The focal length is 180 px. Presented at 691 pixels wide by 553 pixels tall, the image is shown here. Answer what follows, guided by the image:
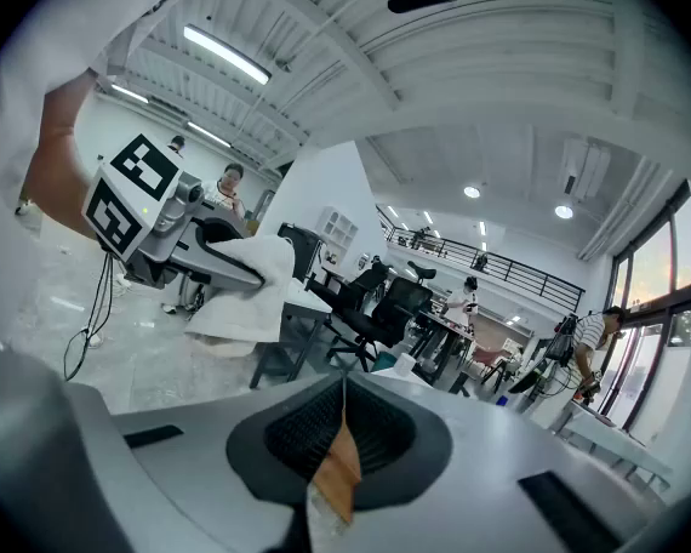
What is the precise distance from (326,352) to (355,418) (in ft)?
6.256

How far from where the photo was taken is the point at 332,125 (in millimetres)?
2218

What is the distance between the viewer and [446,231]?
256.50 inches

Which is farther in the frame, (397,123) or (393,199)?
(393,199)

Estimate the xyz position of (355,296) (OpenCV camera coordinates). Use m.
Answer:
(0.114, 0.220, 1.996)

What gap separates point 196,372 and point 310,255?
77.38 inches

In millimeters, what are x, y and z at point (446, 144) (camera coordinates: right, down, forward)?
(2202, -2882, 3216)

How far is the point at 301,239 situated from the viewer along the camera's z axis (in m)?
2.594

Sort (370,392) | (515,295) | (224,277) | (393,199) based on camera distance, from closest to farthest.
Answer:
(370,392) → (224,277) → (515,295) → (393,199)

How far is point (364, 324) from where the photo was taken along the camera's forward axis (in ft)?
5.615

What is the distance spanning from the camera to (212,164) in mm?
3551

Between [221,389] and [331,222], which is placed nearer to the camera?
[221,389]

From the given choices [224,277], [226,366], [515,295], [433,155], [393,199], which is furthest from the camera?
[393,199]

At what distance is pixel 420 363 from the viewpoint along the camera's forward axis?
8.317 ft

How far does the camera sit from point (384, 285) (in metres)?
2.199

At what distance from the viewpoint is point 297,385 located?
87 millimetres

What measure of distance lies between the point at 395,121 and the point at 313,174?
185.3cm

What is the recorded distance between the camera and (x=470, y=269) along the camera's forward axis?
5.555 m

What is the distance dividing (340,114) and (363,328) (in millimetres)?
2651

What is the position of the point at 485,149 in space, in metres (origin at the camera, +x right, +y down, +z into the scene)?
(2.883, -2.633, 2.803)

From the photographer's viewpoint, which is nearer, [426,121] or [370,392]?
[370,392]

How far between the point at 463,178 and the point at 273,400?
5.724m

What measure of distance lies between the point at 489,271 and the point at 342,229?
5.068 m
